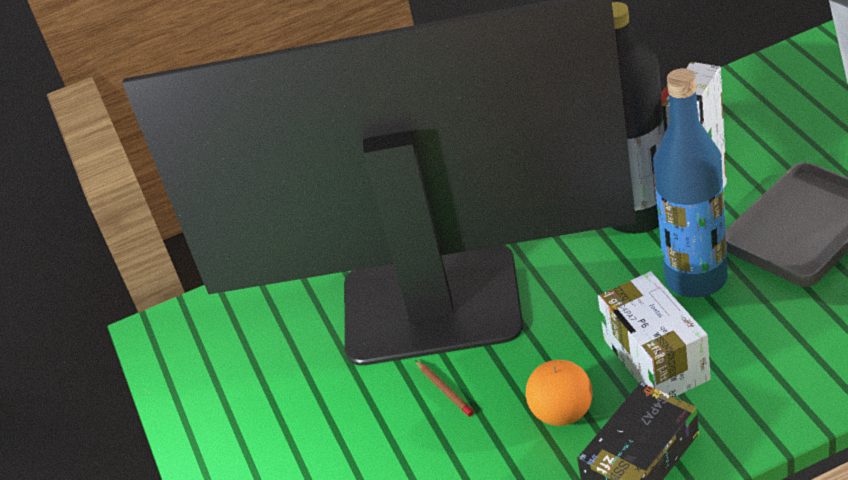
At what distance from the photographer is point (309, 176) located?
1595 millimetres

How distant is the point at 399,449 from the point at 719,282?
1.418ft

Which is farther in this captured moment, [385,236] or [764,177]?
[764,177]

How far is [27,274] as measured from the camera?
10.956 ft

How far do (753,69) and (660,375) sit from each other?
621 mm

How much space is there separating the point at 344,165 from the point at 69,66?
1.564 m

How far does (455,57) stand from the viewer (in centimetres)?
149.4

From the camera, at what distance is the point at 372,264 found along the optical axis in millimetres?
1691

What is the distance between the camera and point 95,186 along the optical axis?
2.627 meters

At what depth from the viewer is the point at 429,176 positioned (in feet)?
5.259

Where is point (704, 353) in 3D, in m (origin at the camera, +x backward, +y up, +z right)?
(-1.547, -0.125, 0.310)

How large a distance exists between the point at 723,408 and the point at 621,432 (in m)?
0.135

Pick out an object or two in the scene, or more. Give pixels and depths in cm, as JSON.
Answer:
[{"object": "pen", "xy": [445, 389], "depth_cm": 163.1}, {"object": "box", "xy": [655, 336], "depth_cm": 154.1}]

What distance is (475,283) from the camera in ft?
5.737

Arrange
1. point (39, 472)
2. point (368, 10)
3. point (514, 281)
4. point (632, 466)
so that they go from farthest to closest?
point (368, 10)
point (39, 472)
point (514, 281)
point (632, 466)

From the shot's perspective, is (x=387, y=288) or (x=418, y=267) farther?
(x=387, y=288)

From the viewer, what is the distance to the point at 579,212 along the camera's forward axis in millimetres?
1651

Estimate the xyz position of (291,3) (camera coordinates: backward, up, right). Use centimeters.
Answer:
(-309.6, 52.3, -29.3)
